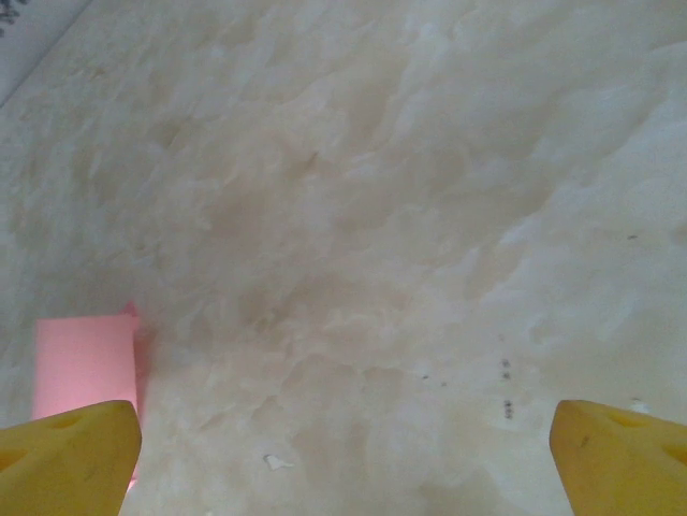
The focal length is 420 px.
I'd like the distance from the camera to pixel [58, 162].
Its depth is about 41.4 centimetres.

I'd like the distance from the camera to pixel [53, 247].
Its depth is about 38.2 centimetres.

I'd like the distance from the camera to pixel [557, 315].
Its depth is about 15.0 centimetres.

I'd like the distance from the camera to pixel [450, 285].
Its depth is about 17.4 centimetres.

I'd like the distance from the camera to pixel [260, 392].
Its depth is about 21.6 centimetres.

I'd like the distance from the camera to pixel [420, 353].
Its depth is about 17.5 centimetres.

